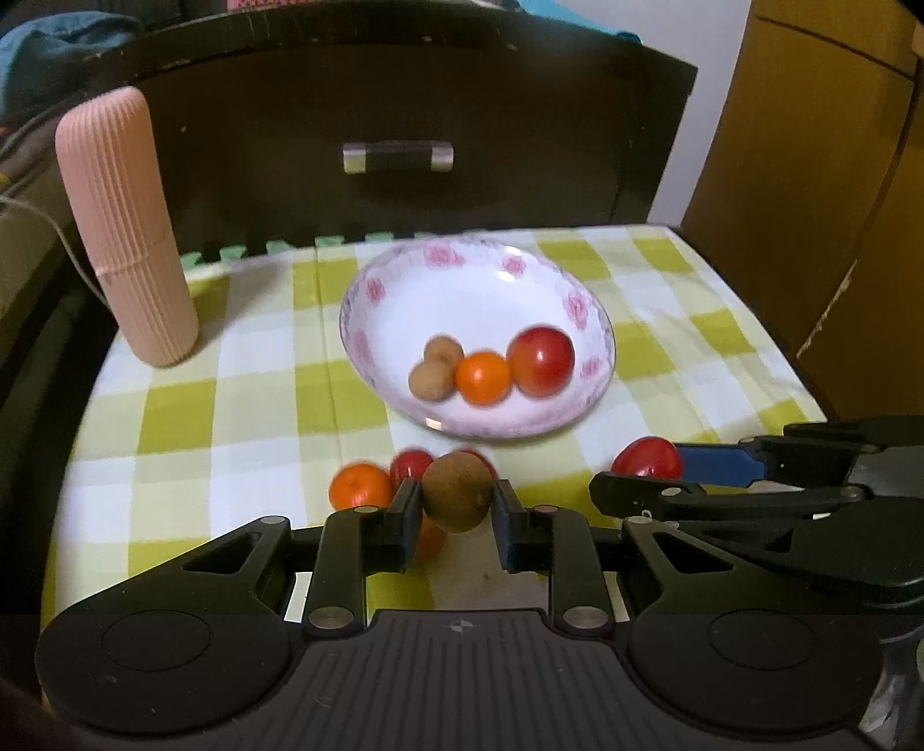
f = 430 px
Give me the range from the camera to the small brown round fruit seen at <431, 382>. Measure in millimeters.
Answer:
245 mm.
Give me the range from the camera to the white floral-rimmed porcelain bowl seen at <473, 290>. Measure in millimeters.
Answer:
327 mm.
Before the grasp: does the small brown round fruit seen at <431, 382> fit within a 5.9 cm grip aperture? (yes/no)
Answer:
Yes.
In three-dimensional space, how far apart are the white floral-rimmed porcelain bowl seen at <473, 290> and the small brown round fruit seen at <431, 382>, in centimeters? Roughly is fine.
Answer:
11 cm.
